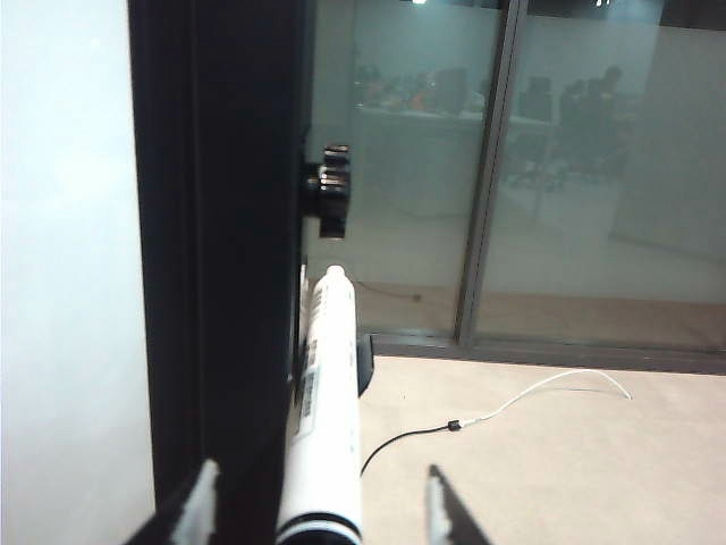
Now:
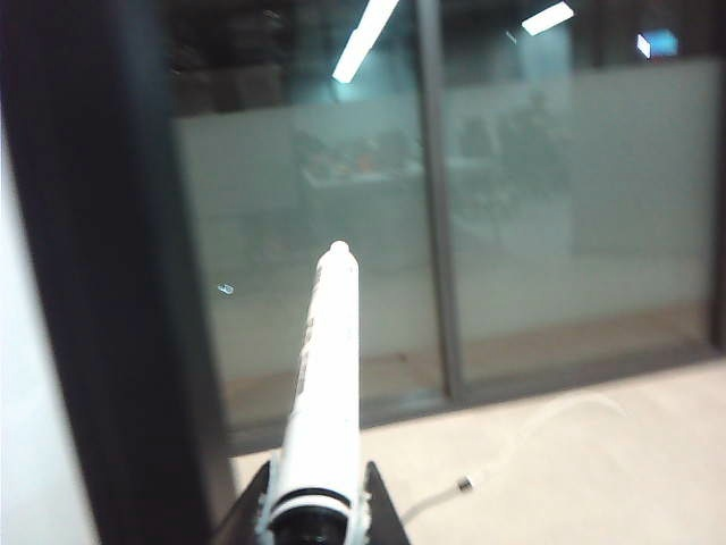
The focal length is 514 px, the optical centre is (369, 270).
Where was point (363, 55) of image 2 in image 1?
out of view
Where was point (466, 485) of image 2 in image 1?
[457, 427]
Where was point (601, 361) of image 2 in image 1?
[617, 343]
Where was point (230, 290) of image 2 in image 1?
hidden
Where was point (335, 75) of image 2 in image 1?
out of view
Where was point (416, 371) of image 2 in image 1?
[429, 309]
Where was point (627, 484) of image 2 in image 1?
[615, 460]
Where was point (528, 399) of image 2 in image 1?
[533, 361]
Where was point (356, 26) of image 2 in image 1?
out of view
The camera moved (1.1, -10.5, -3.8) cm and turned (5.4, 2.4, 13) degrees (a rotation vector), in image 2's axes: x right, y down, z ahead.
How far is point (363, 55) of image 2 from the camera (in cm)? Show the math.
In image 1: out of view, so can't triangulate
Depth ≈ 160.8 cm
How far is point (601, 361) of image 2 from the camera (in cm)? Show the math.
In image 1: (617, 343)
Lens distortion: small
With the camera's turn undone = (617, 343) rotated by (-5.4, -2.4, -13) degrees = (609, 336)
Shift in y = 336 − 361 = -25 px
Pixels from centre = 336 − 270 = 66 px
Depth = (focal length × move down − pixels from centre × move ahead) ÷ shift = (514 × (-10.5) − 66 × (-3.8)) ÷ (-25) = (-5397 − (-250.8)) ÷ (-25) = -5146.2 ÷ (-25) = 205.8 cm
